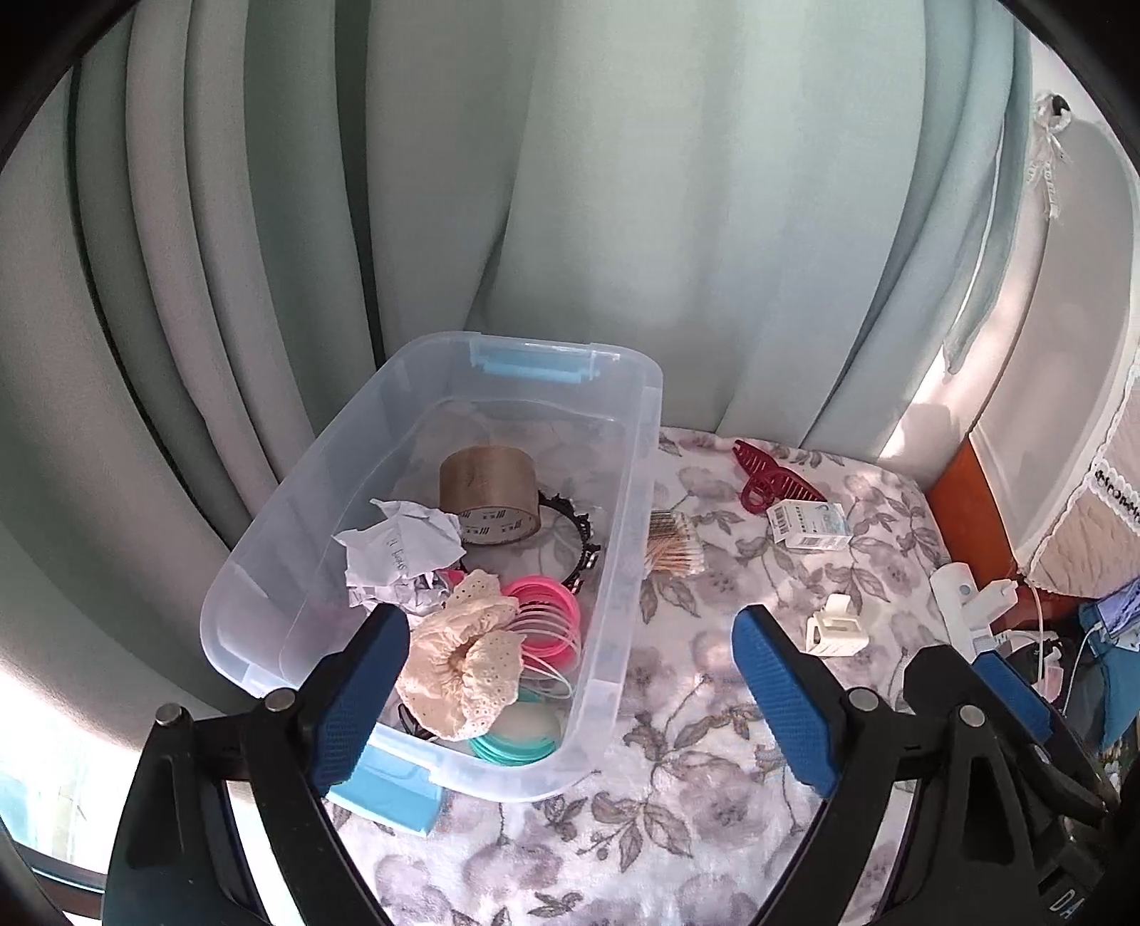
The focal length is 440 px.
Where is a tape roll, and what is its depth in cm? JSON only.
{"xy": [489, 495], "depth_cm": 34.2}
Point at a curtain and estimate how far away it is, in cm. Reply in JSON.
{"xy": [571, 178], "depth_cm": 30.0}
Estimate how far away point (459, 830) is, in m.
0.254
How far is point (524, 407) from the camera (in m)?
0.413
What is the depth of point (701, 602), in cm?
40.1
